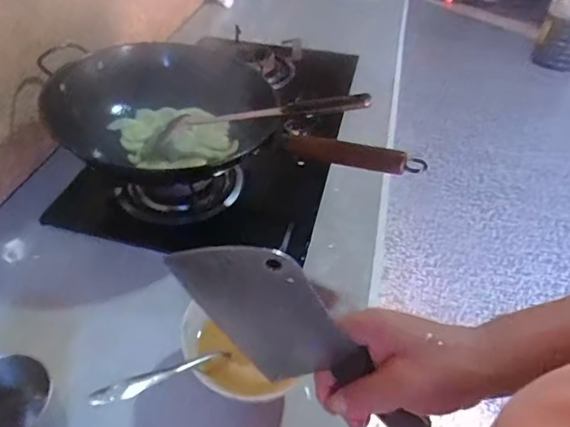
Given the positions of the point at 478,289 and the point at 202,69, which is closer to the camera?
the point at 202,69

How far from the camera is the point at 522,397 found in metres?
0.28

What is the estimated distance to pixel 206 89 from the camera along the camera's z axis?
79.7cm

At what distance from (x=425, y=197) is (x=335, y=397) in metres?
1.74

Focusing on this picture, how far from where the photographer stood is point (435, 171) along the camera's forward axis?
2110mm

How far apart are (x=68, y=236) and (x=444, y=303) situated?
4.259ft

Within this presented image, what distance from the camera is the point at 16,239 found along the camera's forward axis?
2.337 feet

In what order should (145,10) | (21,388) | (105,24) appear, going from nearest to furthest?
(21,388), (105,24), (145,10)

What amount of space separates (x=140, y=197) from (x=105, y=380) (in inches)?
11.35

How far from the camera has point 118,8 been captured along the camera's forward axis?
1020 millimetres

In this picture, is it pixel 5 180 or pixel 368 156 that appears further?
pixel 5 180

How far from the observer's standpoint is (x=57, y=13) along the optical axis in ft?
2.72

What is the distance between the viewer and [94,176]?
755 millimetres

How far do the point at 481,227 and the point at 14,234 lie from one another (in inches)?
64.31

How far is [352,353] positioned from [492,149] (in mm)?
2249

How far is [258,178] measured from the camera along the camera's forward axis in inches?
27.60

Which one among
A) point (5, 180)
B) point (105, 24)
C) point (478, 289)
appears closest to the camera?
point (5, 180)

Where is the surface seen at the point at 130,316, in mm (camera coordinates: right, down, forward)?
(-203, 134, 642)

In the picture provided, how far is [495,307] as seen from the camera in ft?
5.48

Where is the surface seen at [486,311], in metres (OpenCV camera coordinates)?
(0.635, 0.304, 1.673)

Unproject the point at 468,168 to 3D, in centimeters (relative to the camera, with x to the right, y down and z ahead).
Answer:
(77.2, -20.0, 217.5)

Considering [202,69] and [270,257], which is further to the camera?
[202,69]

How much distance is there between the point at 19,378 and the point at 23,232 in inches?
11.71
